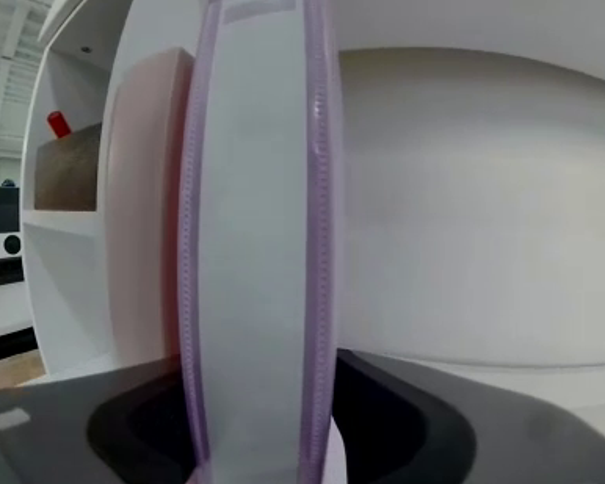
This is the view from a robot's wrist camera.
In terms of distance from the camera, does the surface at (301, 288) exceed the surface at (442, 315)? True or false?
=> false
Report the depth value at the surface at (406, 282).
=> The distance between the camera and the surface at (406, 282) comes out to 12 inches.
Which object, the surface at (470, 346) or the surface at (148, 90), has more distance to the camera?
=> Out of the surface at (470, 346) and the surface at (148, 90), the one further from the camera is the surface at (470, 346).
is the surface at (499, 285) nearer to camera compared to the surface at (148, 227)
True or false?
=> false
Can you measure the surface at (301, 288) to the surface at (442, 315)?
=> A straight line from the surface at (301, 288) to the surface at (442, 315) would be 12 inches long.
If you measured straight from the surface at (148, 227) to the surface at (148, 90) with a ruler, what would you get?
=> The Euclidean distance from the surface at (148, 227) to the surface at (148, 90) measures 2 inches.
